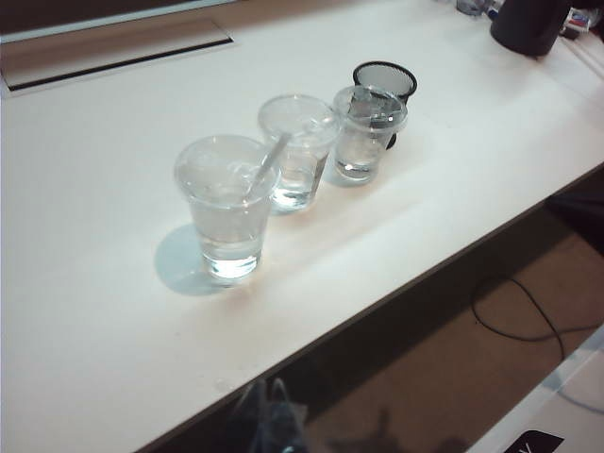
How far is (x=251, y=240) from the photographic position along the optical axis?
1.444 ft

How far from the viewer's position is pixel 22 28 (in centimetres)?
72.3

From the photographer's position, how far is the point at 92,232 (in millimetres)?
508

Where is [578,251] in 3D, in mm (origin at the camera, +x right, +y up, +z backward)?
(936, -83, -1499)

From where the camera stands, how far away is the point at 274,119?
0.49 meters

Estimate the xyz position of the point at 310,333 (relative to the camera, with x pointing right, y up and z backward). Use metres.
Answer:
(0.001, -0.114, -0.459)

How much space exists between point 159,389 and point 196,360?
0.134 ft

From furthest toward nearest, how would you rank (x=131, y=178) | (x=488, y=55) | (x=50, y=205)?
(x=488, y=55)
(x=131, y=178)
(x=50, y=205)

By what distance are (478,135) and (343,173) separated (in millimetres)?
269

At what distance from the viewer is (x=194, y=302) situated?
0.47m

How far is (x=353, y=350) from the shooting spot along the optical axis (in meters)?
1.17

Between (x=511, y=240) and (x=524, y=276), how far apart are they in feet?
0.47

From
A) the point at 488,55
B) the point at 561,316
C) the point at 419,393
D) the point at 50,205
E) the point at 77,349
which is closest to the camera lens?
the point at 77,349

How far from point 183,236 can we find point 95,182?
0.14 meters

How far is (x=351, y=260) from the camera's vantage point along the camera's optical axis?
0.53m

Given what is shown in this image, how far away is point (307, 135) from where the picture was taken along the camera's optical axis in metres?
0.48

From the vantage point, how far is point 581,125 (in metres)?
0.77

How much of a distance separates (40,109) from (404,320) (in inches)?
39.88

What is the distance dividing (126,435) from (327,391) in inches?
30.67

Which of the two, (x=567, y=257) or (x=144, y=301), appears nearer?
(x=144, y=301)

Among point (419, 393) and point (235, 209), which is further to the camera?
point (419, 393)

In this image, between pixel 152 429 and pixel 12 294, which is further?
pixel 12 294

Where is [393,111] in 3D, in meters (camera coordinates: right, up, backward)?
(0.106, 0.148, -0.548)
